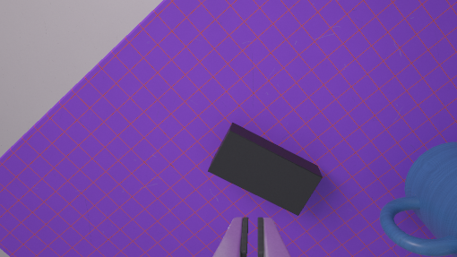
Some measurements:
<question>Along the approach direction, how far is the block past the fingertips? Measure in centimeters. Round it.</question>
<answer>11 cm along the approach axis.</answer>
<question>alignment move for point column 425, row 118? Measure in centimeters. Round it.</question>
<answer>14 cm right and 0 cm up should do it.</answer>
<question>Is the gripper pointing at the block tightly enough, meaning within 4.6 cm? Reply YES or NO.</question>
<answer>YES</answer>
